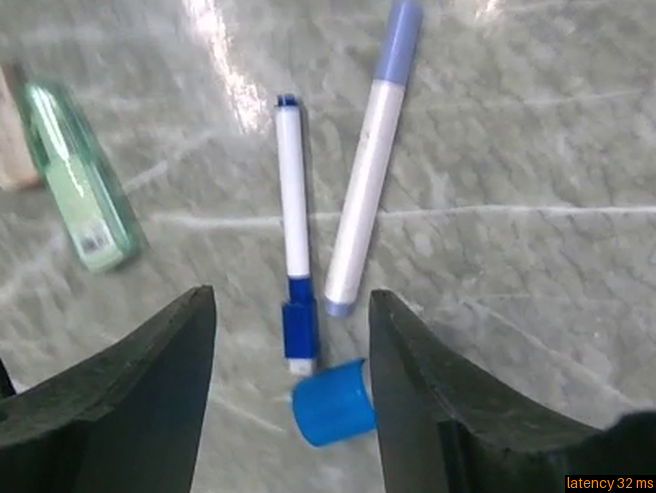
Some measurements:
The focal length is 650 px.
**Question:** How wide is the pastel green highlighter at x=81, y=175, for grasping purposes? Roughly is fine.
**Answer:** ~26 mm

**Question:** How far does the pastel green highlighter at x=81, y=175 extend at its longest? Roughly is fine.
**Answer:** ~88 mm

